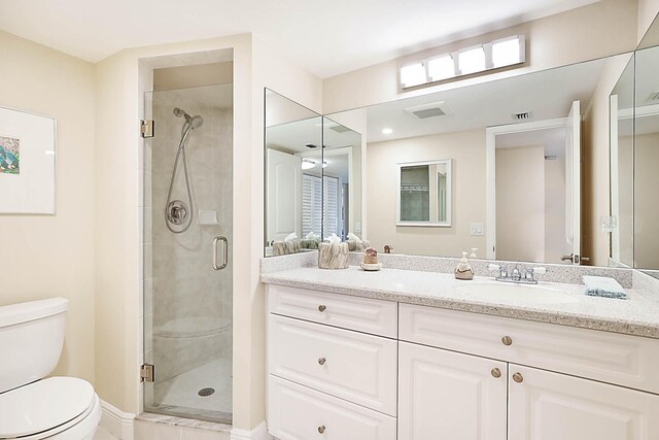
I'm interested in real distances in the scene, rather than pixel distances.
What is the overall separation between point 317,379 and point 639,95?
1.89m

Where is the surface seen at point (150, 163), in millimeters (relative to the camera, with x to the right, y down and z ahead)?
(-1117, -354, 2084)

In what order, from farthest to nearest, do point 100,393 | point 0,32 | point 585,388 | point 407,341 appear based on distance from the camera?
point 100,393 > point 0,32 > point 407,341 > point 585,388

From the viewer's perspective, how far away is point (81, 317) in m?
2.12

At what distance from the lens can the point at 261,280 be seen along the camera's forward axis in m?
1.86

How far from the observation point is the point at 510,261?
1.79m

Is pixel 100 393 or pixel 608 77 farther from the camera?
pixel 100 393

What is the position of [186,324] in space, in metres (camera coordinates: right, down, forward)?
(-1.02, 0.74, 2.38)

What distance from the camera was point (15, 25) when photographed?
174 centimetres

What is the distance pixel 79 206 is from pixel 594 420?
274 cm

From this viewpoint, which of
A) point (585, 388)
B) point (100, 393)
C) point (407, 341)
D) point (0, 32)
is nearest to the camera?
point (585, 388)

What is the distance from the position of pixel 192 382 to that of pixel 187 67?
212 cm

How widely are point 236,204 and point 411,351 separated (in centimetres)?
116

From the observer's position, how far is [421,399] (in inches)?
53.5

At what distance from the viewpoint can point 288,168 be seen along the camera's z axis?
2.17 metres

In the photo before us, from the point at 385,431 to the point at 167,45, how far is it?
2296 mm

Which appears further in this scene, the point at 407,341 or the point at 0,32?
the point at 0,32

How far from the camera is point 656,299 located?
1.24 meters

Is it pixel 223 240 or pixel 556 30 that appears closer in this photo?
pixel 556 30

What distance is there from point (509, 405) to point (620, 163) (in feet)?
3.77

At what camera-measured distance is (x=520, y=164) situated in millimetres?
1778

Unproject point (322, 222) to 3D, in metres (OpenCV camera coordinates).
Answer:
(-0.05, 0.01, 2.35)

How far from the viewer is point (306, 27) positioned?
1.75 meters
